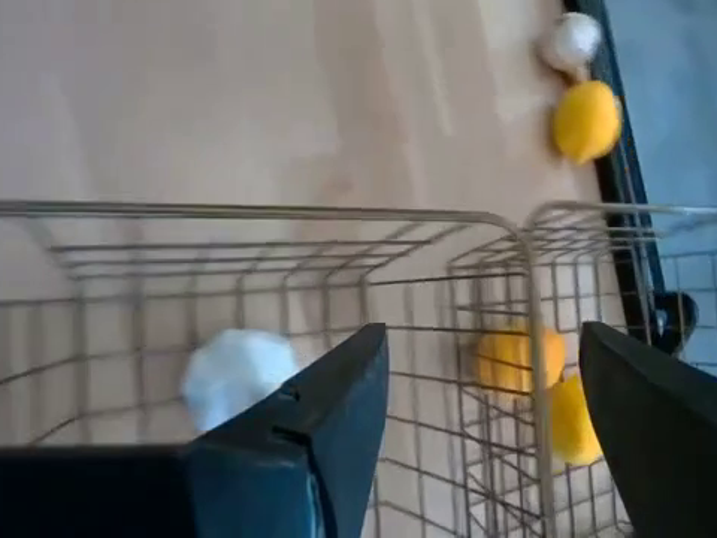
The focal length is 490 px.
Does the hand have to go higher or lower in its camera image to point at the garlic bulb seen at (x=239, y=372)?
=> In my own camera frame, to point at the garlic bulb seen at (x=239, y=372) I have to go down.
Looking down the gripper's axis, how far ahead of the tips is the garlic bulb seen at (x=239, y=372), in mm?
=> Only counting the approach direction, the garlic bulb seen at (x=239, y=372) is forward of the fingertip plane by 111 mm.
